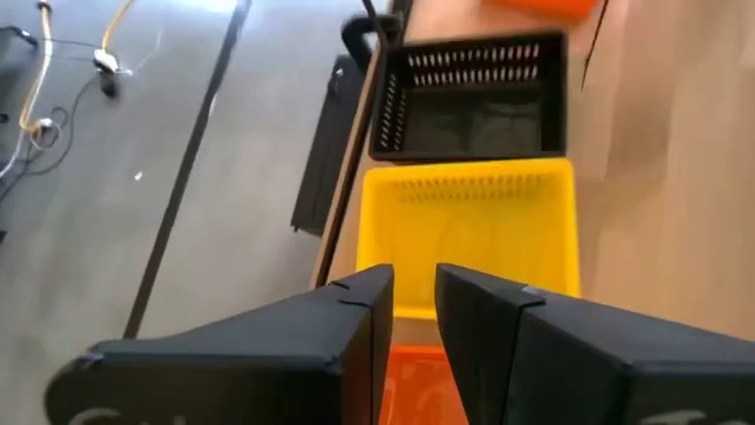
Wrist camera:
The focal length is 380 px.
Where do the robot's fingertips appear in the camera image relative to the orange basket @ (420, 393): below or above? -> above
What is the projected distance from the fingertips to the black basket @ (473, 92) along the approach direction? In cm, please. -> 31.1
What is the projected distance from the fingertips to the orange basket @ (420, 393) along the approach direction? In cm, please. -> 15.5
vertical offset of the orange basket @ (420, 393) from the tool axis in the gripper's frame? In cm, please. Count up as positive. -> -19.5
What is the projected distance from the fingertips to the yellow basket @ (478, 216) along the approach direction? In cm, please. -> 22.1
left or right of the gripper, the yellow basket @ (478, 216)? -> right
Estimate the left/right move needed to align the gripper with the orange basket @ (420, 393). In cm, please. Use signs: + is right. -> +2.2
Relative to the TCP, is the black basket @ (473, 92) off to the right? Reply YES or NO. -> YES
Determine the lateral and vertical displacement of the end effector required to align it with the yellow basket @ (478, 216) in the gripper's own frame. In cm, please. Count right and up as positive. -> +7.5, -6.0
